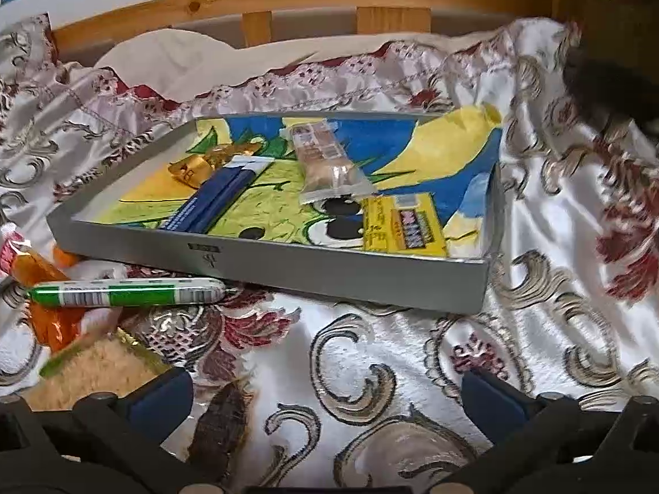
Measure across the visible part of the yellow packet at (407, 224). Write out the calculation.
Real size ≈ 5.0 cm
Edges: (363, 226), (439, 224)
Apparent size = sqrt((439 - 363)^2 + (226 - 224)^2) = 76 px
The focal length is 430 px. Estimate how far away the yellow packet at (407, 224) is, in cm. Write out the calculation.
Distance = focal length * real size / apparent size = 430 * 5.0 / 76 = 28.3 cm
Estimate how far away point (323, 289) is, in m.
0.249
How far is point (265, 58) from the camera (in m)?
0.583
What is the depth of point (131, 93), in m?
0.533
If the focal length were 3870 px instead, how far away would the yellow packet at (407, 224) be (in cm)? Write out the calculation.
Distance = focal length * real size / apparent size = 3870 * 5.0 / 76 = 254.6 cm
